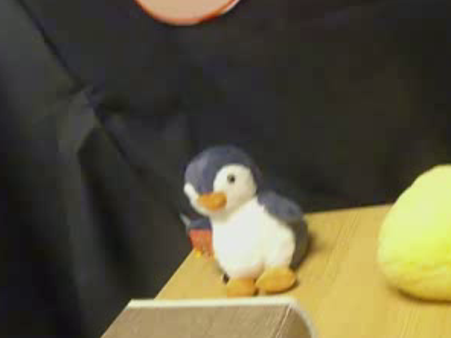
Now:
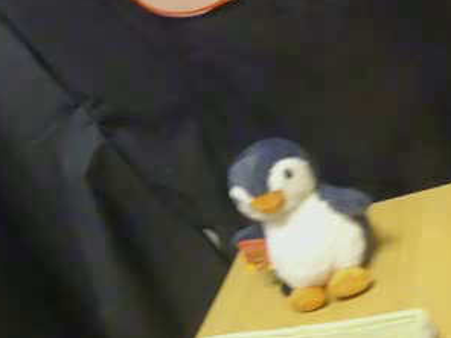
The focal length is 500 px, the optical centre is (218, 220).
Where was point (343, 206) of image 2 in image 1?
[278, 212]
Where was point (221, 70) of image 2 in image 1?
[208, 74]
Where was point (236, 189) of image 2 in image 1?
[188, 186]
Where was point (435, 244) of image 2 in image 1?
[360, 257]
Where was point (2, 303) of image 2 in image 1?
out of view
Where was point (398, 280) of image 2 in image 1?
[319, 284]
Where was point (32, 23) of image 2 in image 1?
[49, 11]
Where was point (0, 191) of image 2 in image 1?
[0, 159]
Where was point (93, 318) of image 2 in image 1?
[66, 282]
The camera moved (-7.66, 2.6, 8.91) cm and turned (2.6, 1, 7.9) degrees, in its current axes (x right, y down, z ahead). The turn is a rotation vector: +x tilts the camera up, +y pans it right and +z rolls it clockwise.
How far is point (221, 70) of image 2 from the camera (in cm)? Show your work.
In image 1: (208, 74)
Lens distortion: too large to triangulate
Depth ≈ 78.3 cm
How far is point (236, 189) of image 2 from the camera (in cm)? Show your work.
In image 1: (188, 186)
Lens distortion: too large to triangulate
Depth ≈ 55.7 cm
